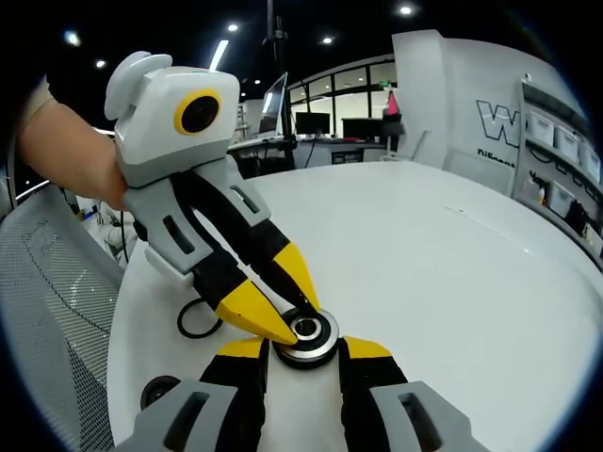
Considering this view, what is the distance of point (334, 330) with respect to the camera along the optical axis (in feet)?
0.370

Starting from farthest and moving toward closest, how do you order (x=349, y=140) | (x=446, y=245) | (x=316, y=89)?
(x=316, y=89) → (x=349, y=140) → (x=446, y=245)

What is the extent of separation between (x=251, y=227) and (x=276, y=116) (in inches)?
23.63

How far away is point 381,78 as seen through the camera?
2.359 meters

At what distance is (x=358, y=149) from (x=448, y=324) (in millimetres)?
2107

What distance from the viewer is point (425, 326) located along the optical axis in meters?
0.127

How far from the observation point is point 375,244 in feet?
0.754

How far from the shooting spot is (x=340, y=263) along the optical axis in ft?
0.661

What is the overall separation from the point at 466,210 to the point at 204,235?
48.3 cm

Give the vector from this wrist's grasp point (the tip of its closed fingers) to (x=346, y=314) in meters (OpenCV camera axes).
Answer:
(0.029, -0.003, 0.021)

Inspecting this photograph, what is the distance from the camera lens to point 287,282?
0.394 feet

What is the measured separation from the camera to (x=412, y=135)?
1.765 metres

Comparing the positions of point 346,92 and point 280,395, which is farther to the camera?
point 346,92

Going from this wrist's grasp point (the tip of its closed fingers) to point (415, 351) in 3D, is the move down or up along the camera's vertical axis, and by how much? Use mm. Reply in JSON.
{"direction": "down", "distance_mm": 19}

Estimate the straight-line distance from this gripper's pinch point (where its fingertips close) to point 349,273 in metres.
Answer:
0.078

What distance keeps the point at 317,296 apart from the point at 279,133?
1.844 ft

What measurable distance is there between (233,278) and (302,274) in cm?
4.5

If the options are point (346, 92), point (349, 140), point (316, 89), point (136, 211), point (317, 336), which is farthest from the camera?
point (316, 89)

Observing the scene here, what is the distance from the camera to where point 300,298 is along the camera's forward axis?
0.121 metres

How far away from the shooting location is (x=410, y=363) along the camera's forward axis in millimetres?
103

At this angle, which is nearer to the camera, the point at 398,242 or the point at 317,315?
the point at 317,315

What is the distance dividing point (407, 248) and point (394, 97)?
2475mm

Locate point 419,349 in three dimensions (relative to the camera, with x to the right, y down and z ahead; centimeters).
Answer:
(8.4, 8.0, 11.0)

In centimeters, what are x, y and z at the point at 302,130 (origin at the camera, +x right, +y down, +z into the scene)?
(-1.3, -136.5, 224.1)

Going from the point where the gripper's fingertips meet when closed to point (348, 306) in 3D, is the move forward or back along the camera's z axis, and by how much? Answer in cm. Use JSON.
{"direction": "forward", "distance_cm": 2.7}

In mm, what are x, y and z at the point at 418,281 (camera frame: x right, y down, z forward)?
(114, 42, 171)

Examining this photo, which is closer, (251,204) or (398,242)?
(251,204)
